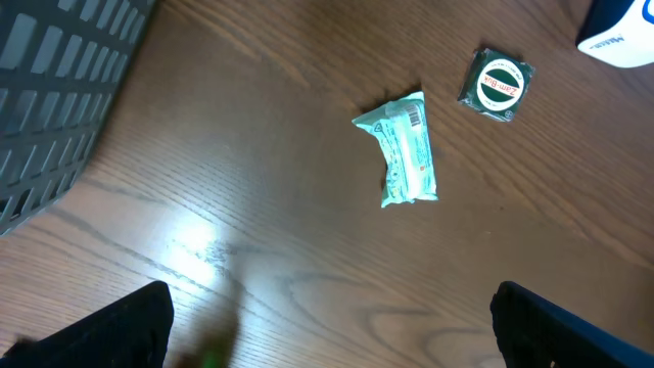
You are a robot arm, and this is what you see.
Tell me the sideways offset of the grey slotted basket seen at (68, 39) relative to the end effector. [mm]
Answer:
left 158 mm
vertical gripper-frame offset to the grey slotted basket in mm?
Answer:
up 64 mm
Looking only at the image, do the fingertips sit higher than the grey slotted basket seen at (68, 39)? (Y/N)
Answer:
N
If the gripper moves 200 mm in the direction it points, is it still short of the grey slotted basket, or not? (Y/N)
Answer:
N
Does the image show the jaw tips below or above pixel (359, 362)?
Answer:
above
